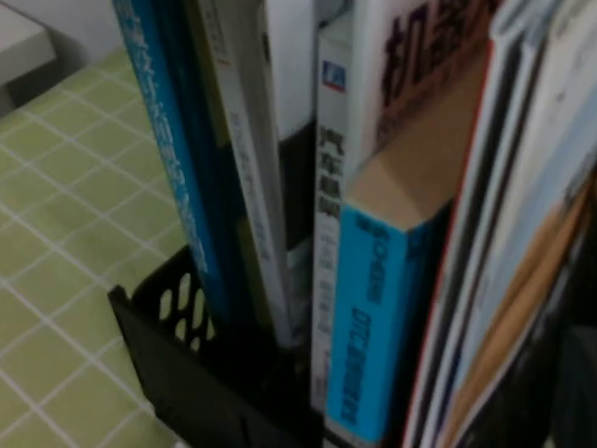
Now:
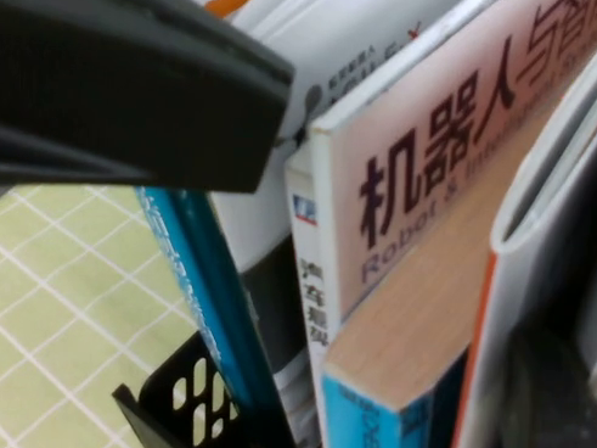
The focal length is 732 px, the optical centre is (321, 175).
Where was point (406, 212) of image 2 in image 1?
[414, 83]
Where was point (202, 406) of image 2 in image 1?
[183, 321]
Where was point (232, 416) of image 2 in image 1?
[209, 336]
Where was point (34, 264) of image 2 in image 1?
[8, 202]
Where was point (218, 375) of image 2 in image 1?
[200, 291]
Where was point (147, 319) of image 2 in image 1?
[121, 254]
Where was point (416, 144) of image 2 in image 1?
[427, 18]
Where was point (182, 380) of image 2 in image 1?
[169, 292]
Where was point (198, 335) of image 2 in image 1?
[186, 249]
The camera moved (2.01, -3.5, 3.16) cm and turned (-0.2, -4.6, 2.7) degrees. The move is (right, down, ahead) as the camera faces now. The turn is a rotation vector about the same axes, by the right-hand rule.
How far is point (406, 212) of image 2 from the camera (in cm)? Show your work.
In image 1: (414, 83)
Lens distortion: small
Corrected for the turn = (414, 83) rotated by (0.2, 4.6, -2.7) degrees = (470, 73)
Disparity in y = 73 - 212 = -139 px
Pixels from centre = 73 - 175 = -102 px
Depth = (focal length * move down - pixels from centre * move ahead) / disparity = (732 * (-3.5) - (-102) * 3.16) / (-139) = (-2562 - (-322.32)) / (-139) = -2239.68 / (-139) = 16.1 cm
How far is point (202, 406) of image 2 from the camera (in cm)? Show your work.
In image 1: (183, 321)
Lens distortion: small
Corrected for the turn = (183, 321) rotated by (0.2, 4.6, -2.7) degrees = (250, 322)
Disparity in y = 322 - 406 = -84 px
Pixels from centre = 322 - 175 = 147 px
Depth = (focal length * move down - pixels from centre * move ahead) / disparity = (732 * (-3.5) - 147 * 3.16) / (-84) = (-2562 - 464.52) / (-84) = -3026.52 / (-84) = 36.0 cm
